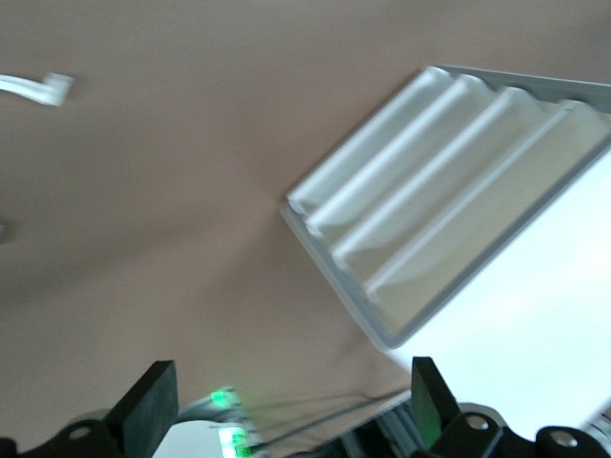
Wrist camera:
Approach-axis distance from fingertips to the white curved strip @ [49, 92], please. Approx. 222 mm
Where's the white curved strip @ [49, 92] relative to the claw, left or right? Left
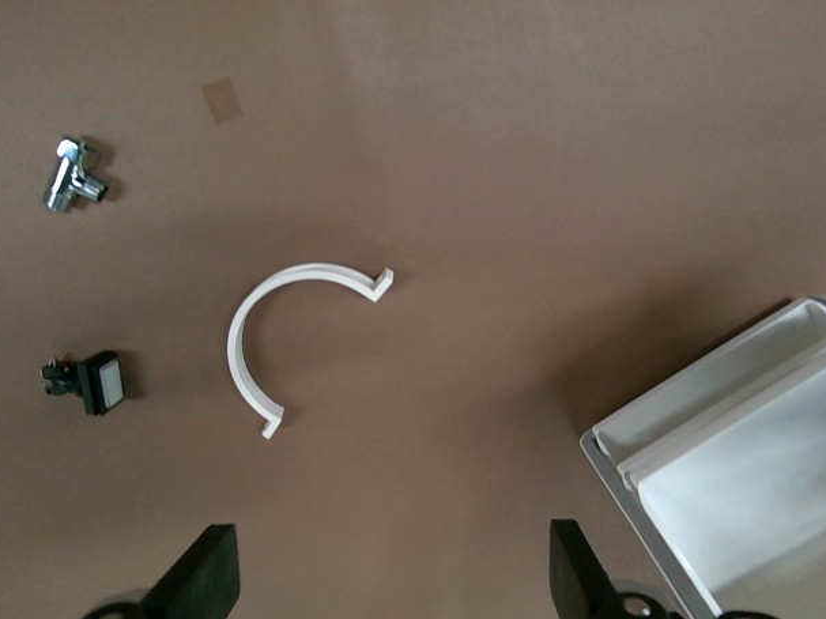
Approach-axis distance from fingertips to the white curved strip, please. Approx. 306 mm
Where's the white curved strip relative to the claw, left or right? Left
